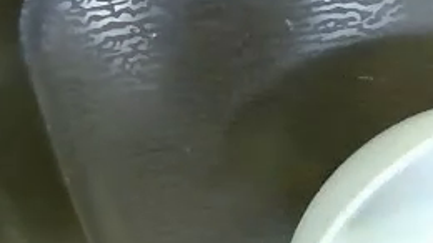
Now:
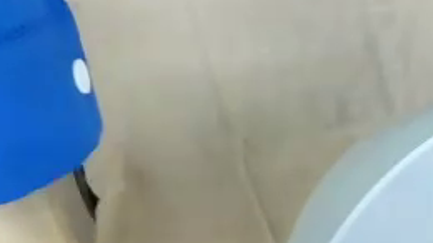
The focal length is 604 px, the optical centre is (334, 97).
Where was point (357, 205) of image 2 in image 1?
moved
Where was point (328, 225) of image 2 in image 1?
moved
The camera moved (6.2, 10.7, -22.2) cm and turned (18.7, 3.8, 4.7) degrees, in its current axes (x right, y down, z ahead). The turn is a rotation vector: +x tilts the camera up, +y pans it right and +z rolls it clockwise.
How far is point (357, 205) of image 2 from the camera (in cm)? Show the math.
Match in image 1: it moved, so can't triangulate
Depth by eye ~ 11.5 cm
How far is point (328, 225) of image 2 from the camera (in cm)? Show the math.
Match in image 1: it moved, so can't triangulate
Depth by eye ~ 12.0 cm
